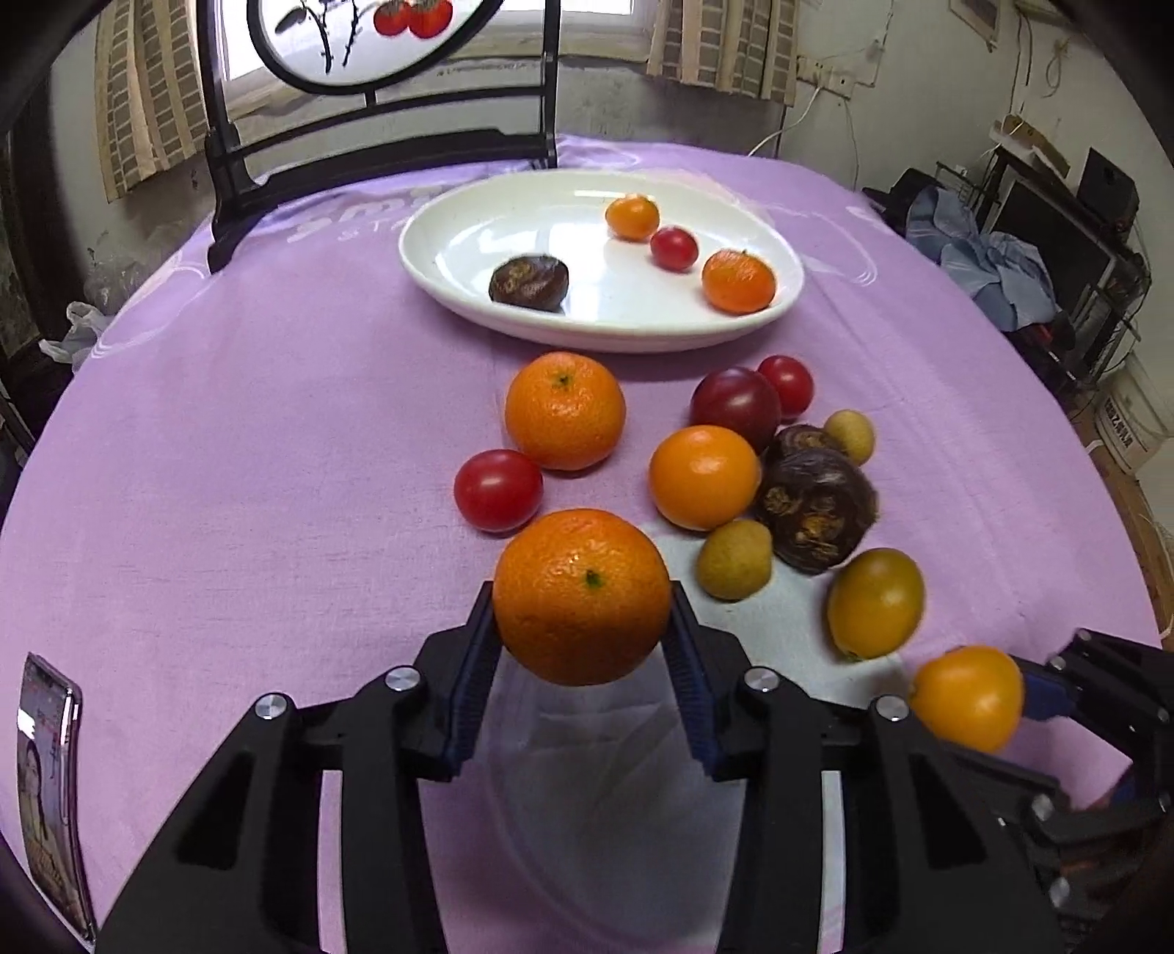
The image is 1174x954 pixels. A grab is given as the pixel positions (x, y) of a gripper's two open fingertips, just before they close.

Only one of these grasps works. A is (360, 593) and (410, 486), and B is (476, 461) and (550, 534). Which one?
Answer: B

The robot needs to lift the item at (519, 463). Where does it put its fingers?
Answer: [[430, 517], [572, 491]]

